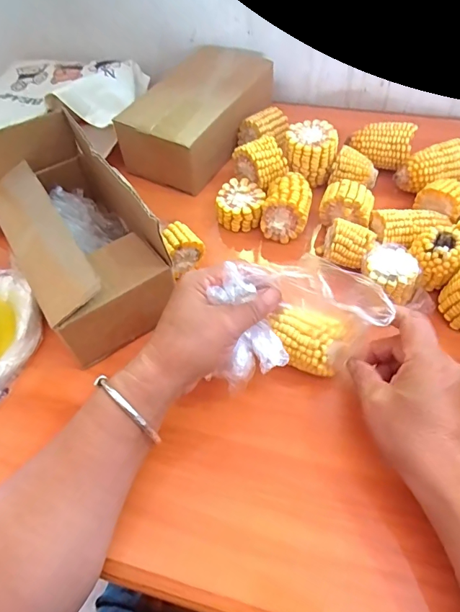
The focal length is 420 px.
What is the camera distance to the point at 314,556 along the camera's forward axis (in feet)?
0.995

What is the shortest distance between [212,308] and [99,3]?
1.899ft

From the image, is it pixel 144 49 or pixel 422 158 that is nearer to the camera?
pixel 422 158

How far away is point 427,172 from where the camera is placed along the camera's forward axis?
48.0 centimetres

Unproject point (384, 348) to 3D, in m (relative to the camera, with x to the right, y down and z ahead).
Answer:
(0.126, 0.035, 0.345)

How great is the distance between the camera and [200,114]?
0.505 metres

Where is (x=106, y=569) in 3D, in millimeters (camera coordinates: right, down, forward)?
(-88, 187, 301)

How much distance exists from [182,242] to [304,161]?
0.601 feet

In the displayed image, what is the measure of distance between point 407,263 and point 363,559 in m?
0.248

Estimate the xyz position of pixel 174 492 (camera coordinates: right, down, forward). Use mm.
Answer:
(-43, 145, 329)

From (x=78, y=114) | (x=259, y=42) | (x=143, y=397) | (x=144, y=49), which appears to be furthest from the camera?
(x=144, y=49)

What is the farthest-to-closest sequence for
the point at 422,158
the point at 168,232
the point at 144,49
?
1. the point at 144,49
2. the point at 422,158
3. the point at 168,232

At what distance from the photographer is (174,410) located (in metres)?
0.373

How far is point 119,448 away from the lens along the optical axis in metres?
0.289

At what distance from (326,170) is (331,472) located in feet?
1.101

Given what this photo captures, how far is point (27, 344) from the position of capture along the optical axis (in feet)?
1.331

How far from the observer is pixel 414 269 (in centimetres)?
38.8

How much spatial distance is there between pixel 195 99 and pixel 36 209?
0.245m

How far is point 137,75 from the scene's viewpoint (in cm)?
63.6

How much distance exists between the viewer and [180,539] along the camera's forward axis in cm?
31.4

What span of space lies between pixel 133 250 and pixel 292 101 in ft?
1.390

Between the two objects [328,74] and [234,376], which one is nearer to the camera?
[234,376]

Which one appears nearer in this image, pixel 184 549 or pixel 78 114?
pixel 184 549
